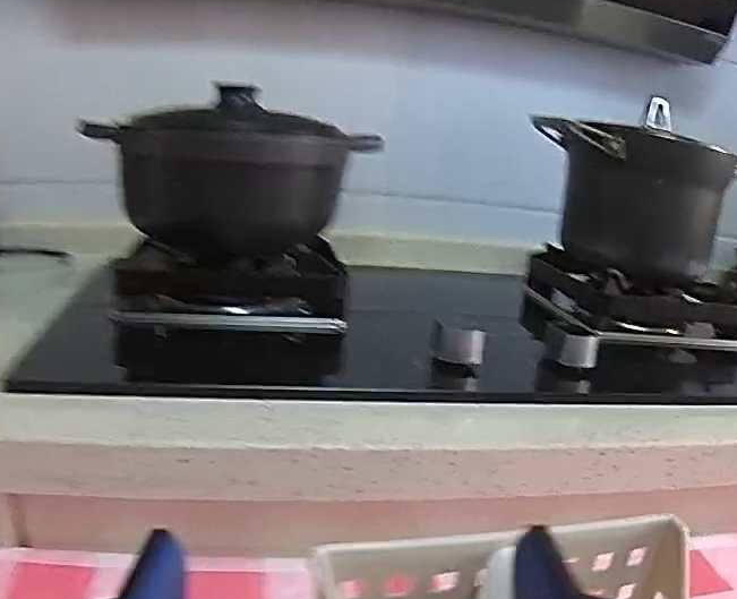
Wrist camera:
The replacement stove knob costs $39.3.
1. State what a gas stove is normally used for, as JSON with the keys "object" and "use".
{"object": "gas stove", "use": "heating and cooking food"}
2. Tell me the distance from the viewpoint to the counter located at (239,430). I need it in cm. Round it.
42
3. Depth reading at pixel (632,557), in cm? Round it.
25
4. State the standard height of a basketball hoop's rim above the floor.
10 feet (about 3.05 m)
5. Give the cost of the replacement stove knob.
$39.3
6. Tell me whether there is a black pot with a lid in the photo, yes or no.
Yes, there is.
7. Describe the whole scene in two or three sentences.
A kitchen counter holds a black glass gas cooktop with two dark lidded pots on its burners. Behind it is a pale wall, with part of a dark hood above. In the foreground, a light plastic basket with square holes sits near a red and white checked surface, and two dark blue gripper tips poke in from below.
